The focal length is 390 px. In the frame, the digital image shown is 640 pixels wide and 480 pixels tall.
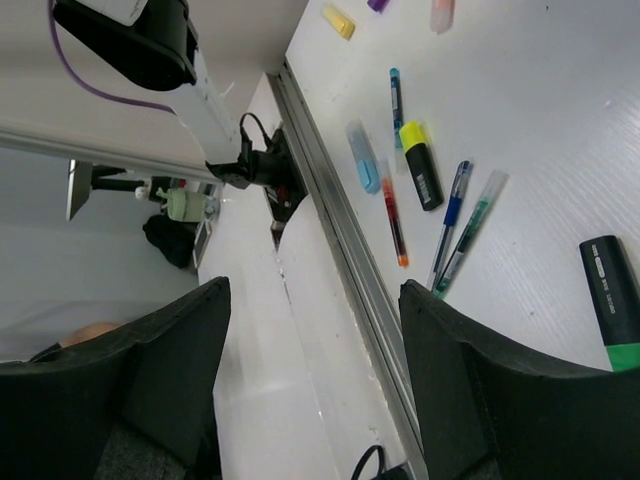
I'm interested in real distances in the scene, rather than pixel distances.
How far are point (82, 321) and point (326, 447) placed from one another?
2.691 meters

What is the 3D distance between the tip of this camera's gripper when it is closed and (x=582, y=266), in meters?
0.240

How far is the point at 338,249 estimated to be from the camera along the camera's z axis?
0.568m

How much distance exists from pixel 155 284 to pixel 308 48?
258.3 centimetres

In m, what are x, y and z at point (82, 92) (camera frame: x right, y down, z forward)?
(-0.489, -0.287, 0.770)

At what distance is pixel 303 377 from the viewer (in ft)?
1.988

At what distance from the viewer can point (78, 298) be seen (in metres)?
2.629

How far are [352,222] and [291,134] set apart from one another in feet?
0.874

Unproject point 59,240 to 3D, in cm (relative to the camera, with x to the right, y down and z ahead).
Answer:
(-185.9, 2.3, 268.2)

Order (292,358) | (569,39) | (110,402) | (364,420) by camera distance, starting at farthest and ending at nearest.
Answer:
1. (292,358)
2. (364,420)
3. (569,39)
4. (110,402)

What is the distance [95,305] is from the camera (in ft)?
8.733

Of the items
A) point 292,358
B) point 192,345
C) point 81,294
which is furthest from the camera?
point 81,294

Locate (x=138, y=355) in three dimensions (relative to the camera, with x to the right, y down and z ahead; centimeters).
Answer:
(-3.9, 2.4, 8.0)

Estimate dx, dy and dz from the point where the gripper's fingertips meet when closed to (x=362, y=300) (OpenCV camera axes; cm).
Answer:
(5.0, 6.3, 36.1)

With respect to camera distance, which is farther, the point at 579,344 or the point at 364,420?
the point at 364,420

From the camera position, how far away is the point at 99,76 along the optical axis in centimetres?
74.5

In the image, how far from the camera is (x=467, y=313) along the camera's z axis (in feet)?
1.212

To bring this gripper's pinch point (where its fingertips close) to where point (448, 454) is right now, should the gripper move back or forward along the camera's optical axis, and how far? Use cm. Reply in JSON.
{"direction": "back", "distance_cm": 6.1}

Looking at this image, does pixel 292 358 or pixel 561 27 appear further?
pixel 292 358

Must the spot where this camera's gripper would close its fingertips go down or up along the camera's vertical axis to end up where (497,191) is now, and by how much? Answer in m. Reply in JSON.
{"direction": "up", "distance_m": 0.061}

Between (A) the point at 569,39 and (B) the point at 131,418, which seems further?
(A) the point at 569,39

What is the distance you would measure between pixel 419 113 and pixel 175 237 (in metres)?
2.667

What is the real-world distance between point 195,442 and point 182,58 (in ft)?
1.251

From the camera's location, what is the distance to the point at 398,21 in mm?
506

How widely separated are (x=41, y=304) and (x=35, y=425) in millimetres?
3128

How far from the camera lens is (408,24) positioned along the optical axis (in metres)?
0.489

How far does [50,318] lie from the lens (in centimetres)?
256.2
